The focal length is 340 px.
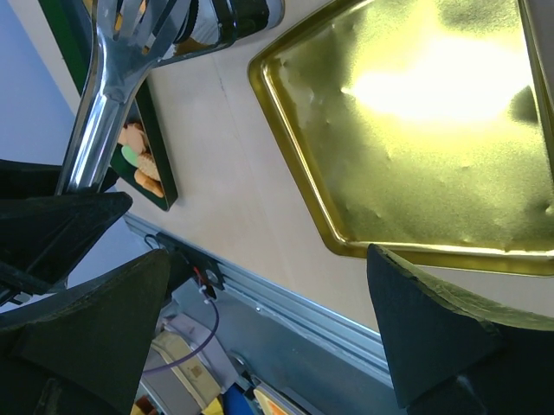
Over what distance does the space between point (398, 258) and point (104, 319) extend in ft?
0.321

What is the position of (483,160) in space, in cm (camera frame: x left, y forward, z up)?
(-11.2, 18.6, 2.7)

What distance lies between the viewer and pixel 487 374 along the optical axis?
0.063 metres

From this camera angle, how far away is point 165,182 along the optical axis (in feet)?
1.557

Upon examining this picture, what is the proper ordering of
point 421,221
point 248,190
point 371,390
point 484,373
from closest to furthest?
point 484,373 → point 421,221 → point 248,190 → point 371,390

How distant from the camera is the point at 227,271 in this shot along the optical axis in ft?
1.812

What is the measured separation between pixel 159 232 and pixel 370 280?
0.611 metres

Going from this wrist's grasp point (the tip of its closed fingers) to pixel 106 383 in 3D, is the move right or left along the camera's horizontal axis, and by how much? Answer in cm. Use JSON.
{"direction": "left", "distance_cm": 4.3}

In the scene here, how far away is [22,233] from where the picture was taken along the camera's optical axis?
0.693ft

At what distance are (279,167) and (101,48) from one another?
0.168 meters

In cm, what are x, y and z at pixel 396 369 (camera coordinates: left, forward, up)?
(-3.9, 11.3, -5.3)

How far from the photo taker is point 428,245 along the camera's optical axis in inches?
9.56

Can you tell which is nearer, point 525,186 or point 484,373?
point 484,373

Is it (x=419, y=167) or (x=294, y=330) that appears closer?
(x=419, y=167)

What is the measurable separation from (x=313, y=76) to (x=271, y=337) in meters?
0.454

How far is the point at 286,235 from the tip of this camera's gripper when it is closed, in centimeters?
21.8

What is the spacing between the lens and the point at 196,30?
8.03 inches

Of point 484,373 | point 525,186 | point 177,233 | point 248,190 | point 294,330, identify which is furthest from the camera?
point 177,233

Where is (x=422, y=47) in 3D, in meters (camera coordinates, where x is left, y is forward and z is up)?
(-0.075, 0.177, 0.084)

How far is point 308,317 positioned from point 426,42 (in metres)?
0.350

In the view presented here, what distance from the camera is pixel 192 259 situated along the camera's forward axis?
1.987ft

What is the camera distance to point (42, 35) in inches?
21.24

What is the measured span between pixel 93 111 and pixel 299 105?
0.452 ft

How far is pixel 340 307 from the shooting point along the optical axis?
14.66 inches

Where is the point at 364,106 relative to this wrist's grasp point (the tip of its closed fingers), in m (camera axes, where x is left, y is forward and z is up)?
(-0.060, 0.069, 0.085)

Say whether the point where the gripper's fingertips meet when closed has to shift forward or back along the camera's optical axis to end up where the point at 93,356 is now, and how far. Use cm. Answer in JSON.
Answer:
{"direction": "back", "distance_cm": 6.0}

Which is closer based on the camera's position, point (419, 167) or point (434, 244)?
point (419, 167)
